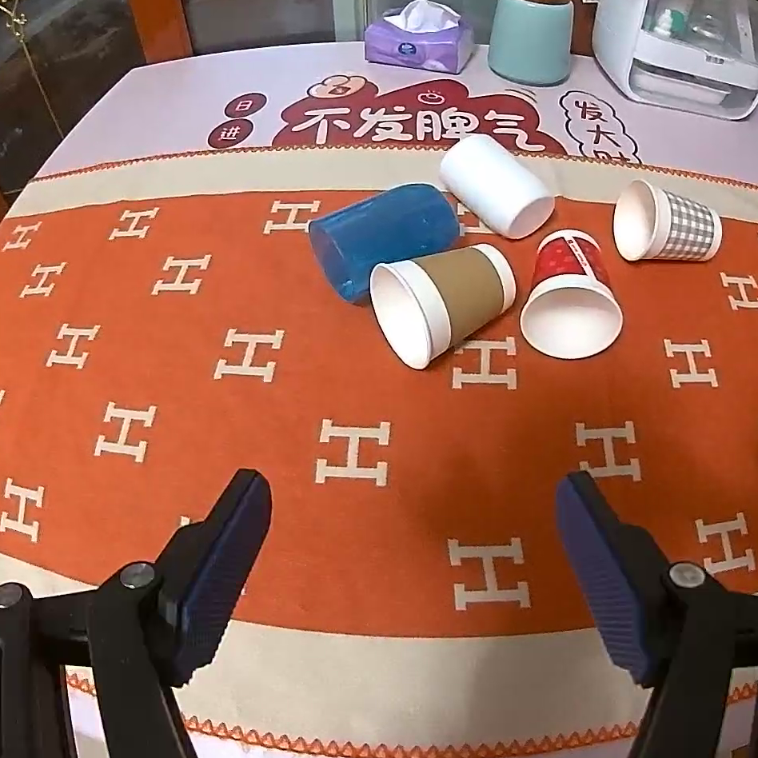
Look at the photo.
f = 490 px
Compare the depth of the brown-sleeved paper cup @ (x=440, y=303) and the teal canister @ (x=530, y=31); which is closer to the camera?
The brown-sleeved paper cup.
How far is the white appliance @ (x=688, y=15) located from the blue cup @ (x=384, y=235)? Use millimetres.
About 548 millimetres.
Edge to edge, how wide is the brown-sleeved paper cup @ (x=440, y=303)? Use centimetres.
About 6.4 centimetres.
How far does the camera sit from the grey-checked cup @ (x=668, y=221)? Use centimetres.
About 36.8 centimetres.
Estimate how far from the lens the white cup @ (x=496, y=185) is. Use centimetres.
About 39.8 centimetres.
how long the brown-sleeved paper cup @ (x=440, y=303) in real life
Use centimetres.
About 10.3 centimetres.
